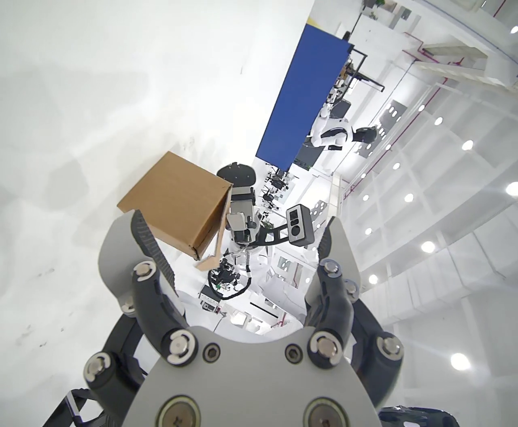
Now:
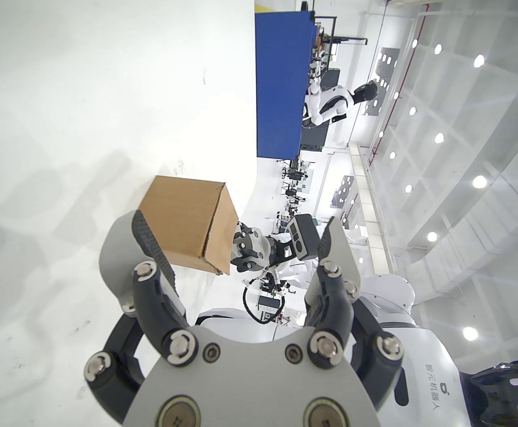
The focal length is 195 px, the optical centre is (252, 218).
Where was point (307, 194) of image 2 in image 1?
[281, 204]
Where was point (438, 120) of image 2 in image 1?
[413, 182]
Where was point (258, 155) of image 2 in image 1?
[256, 155]
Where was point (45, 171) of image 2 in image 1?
[70, 108]
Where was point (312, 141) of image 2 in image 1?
[304, 159]
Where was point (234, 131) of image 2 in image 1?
[246, 127]
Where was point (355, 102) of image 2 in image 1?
[353, 139]
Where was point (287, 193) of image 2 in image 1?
[264, 197]
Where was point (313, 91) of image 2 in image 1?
[322, 114]
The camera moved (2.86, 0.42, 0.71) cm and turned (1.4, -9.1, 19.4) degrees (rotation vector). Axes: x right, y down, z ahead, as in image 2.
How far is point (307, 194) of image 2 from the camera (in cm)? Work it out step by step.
Match in image 1: (281, 204)
Lens distortion: small
Corrected for the turn = (281, 204) rotated by (-1.4, 9.1, -19.4) degrees = (307, 194)
Shift in x = 307 - 307 = 0 px, too small to triangulate
Depth: about 677.9 cm
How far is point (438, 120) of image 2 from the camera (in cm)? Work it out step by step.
Match in image 1: (413, 182)
Lens distortion: too large to triangulate
Depth: about 470.6 cm
